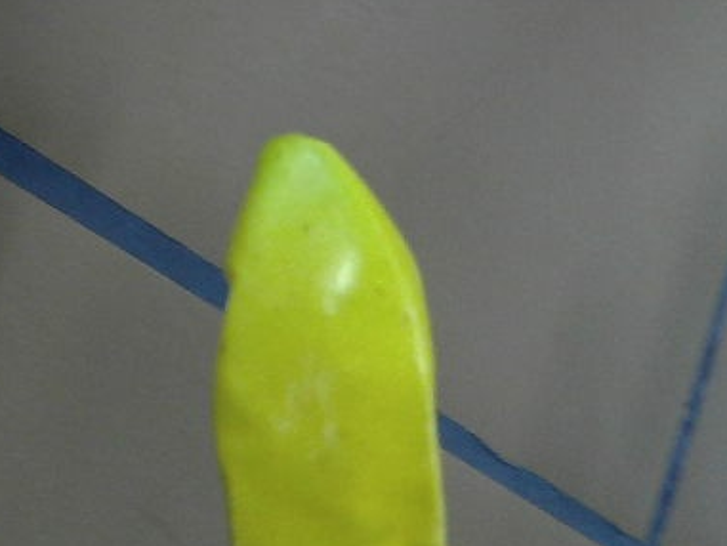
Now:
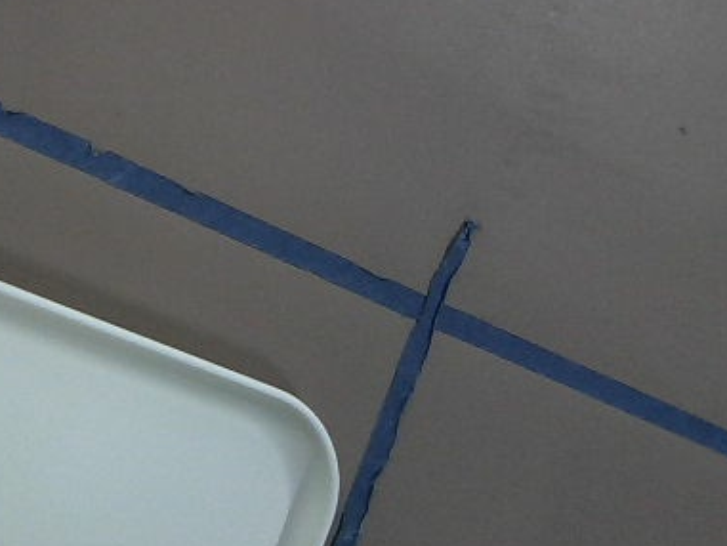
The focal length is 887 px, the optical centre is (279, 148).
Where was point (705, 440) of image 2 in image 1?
[112, 232]
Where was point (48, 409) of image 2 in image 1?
out of view
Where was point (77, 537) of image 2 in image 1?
out of view
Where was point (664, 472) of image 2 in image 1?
[30, 268]
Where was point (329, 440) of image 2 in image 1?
out of view
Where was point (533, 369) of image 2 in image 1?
out of view
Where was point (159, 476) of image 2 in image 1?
out of view
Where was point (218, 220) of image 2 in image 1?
out of view
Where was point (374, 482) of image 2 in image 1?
out of view
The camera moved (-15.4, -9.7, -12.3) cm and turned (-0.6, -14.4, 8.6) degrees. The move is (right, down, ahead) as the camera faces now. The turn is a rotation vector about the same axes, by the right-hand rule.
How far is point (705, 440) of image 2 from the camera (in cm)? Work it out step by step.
In image 1: (112, 232)
Lens distortion: small
Without the rotation = (112, 232) rotated by (0.6, 14.4, -8.6) degrees = (350, 229)
Disparity in x = 350 - 705 = -355 px
Pixels from centre = 350 - 279 = 71 px
Depth = (focal length * move right - pixels from centre * move ahead) / disparity = (887 * (-15.4) - 71 * (-12.3)) / (-355) = (-13659.8 - (-873.3)) / (-355) = -12786.5 / (-355) = 36.0 cm
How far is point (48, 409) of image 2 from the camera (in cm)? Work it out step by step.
In image 1: out of view, so can't triangulate
Depth by eye ~ 28.1 cm
